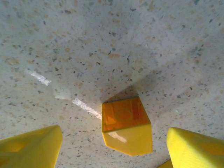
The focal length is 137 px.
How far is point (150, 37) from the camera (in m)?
0.090
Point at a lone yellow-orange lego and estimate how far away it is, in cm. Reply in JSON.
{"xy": [125, 126], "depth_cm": 8.7}
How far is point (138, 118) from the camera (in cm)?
9.1
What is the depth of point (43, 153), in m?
0.071
